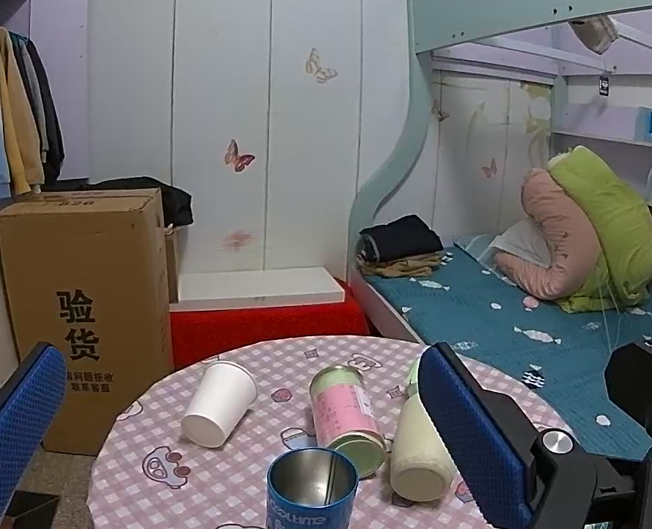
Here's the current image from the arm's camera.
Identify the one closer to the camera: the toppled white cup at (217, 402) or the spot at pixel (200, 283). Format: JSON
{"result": "toppled white cup at (217, 402)"}
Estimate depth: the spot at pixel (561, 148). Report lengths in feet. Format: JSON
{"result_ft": 6.8}
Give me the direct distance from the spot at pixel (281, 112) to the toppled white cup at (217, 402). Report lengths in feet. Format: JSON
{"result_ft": 5.0}
